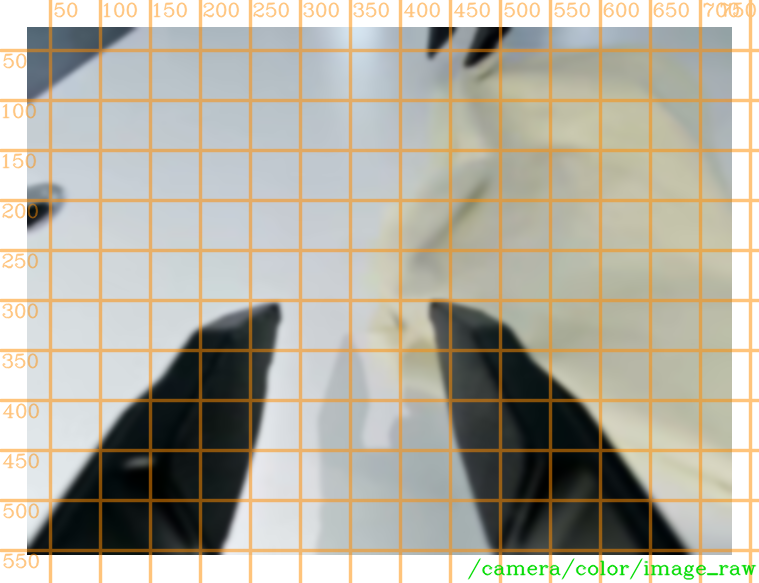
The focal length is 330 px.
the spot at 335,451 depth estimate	0.151 m
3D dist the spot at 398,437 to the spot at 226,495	0.097 m
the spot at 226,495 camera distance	0.066 m
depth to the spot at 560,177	0.235 m
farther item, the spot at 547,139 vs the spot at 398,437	the spot at 547,139
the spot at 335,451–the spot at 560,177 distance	0.230 m
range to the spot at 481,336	0.070 m
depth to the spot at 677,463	0.136 m
